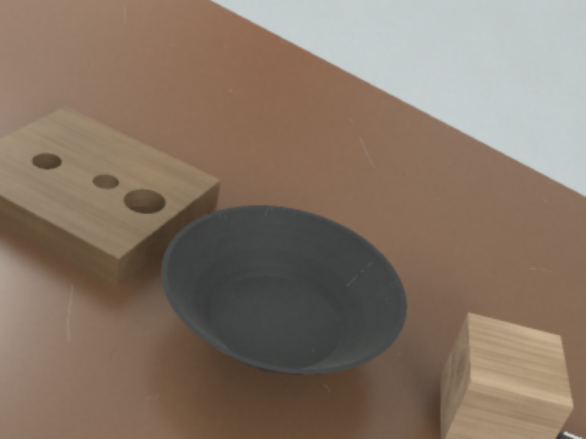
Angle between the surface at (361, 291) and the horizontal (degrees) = 48
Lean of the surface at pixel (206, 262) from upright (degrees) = 42
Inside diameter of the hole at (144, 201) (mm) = 26
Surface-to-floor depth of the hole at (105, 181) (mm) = 5
